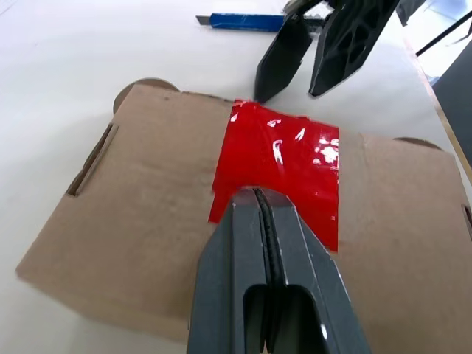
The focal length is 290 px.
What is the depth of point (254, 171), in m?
0.11
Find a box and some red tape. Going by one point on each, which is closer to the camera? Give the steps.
Box: pixel (115, 252), depth ≈ 8.9 cm
Red tape: pixel (285, 154), depth ≈ 11.3 cm
Comparison: 8.9 < 11.3
Answer: box
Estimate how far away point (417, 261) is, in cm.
10.1
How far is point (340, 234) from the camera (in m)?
0.10
